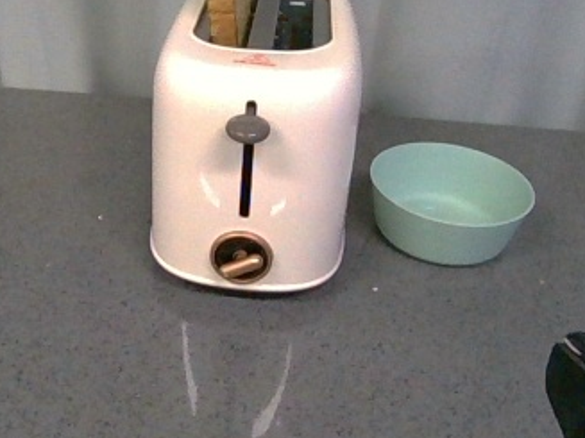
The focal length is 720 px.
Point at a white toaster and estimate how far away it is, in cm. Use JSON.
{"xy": [256, 120], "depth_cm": 38.7}
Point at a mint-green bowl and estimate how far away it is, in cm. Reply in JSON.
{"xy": [451, 202], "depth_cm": 58.6}
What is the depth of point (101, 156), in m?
0.66
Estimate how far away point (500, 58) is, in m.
0.70
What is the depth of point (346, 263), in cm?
52.0
